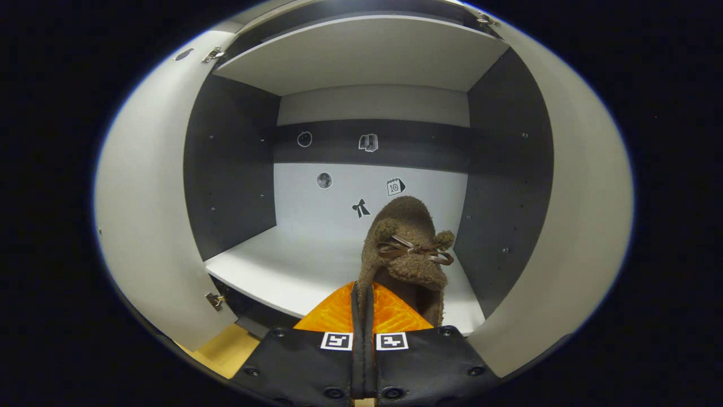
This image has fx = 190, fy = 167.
- Please estimate how far the shoe cabinet at <226, 164> lies from the surface at <322, 129>. No need to be exact. Tell me briefly.
- About 0.24 metres.
- What is the direct line distance between the brown fuzzy shoe at <405, 249> and the surface at <426, 122>? No need to be exact. Tell me briefly.
- Around 0.34 metres, point to point.
- Figure out whether the surface at <240, 187> or the surface at <491, 185> is nearer the camera. Tell me briefly.
- I'd say the surface at <491, 185>.
- Is the shoe cabinet at <226, 164> or the brown fuzzy shoe at <405, 249> the nearer one? Tell me briefly.
- Closer: the brown fuzzy shoe
- Estimate the camera's range to the surface at <313, 220>. No need to be exact. Tell me briefly.
- It's roughly 0.46 metres from the lens.
- The surface at <322, 129> is how far from the camera? No need to be exact. Tell me briefly.
- It's roughly 0.40 metres from the lens.
